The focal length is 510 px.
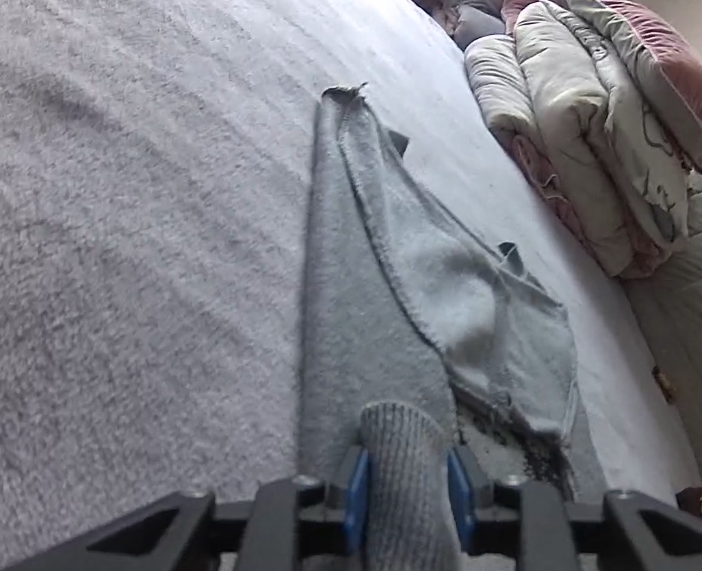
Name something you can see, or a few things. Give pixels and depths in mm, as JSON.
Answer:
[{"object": "bed", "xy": [69, 196], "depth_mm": 152}]

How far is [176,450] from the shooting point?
13.6cm

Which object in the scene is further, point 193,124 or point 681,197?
point 681,197

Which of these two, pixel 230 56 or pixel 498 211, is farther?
pixel 498 211

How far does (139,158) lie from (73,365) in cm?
9.5

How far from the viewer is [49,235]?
0.454ft

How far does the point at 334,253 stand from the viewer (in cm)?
23.5

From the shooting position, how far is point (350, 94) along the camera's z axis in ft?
1.16

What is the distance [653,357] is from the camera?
38.32 inches

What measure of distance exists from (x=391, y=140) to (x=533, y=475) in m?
0.27

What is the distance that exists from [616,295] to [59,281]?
1089 mm

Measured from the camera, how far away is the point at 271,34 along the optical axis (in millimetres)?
367

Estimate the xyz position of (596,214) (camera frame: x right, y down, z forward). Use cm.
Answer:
(50.2, -15.6, 96.5)

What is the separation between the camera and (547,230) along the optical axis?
0.78 m

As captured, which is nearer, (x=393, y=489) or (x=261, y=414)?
(x=393, y=489)

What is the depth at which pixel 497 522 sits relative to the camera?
0.09 metres

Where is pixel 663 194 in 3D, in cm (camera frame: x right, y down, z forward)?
(60.7, -19.4, 86.4)

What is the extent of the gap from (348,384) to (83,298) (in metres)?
0.10
